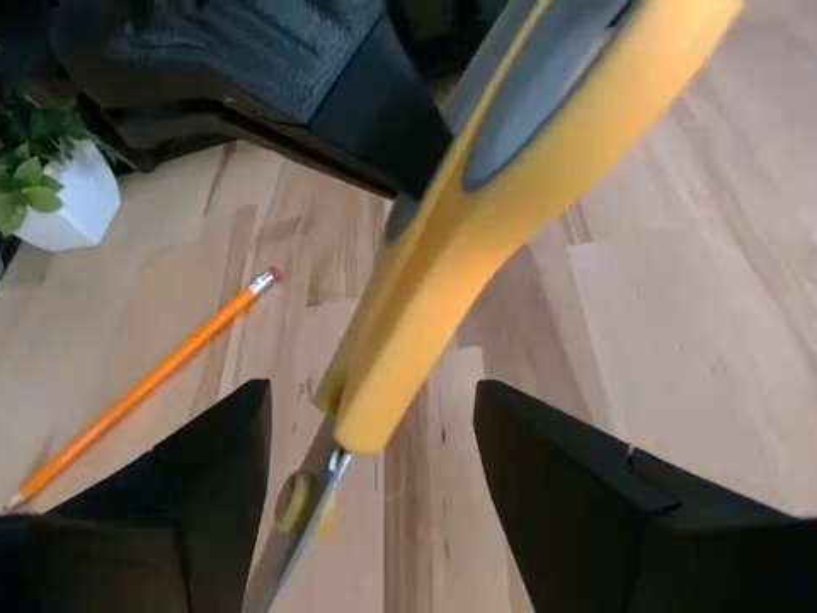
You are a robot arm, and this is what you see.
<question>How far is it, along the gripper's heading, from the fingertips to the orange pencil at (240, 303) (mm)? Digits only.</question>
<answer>195</answer>
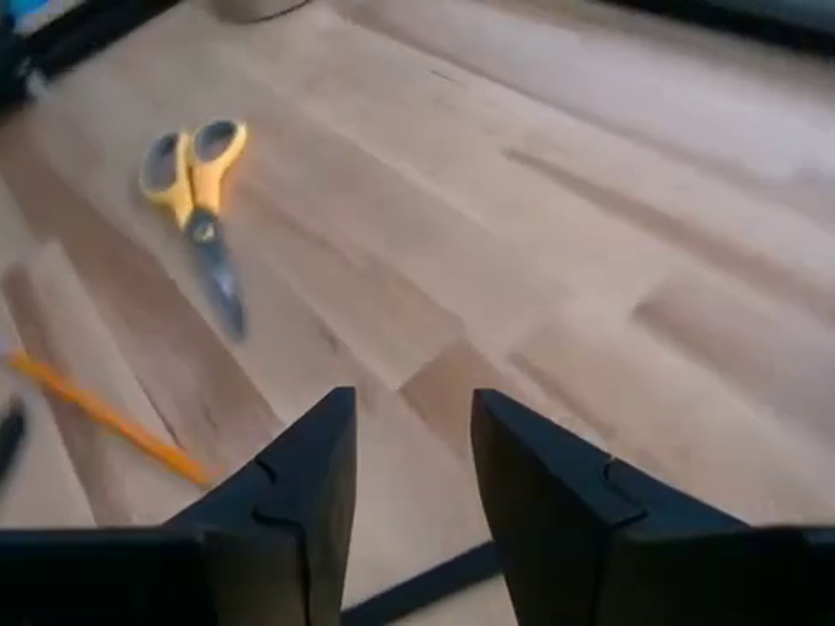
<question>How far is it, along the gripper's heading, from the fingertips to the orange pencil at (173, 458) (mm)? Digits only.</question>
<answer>115</answer>
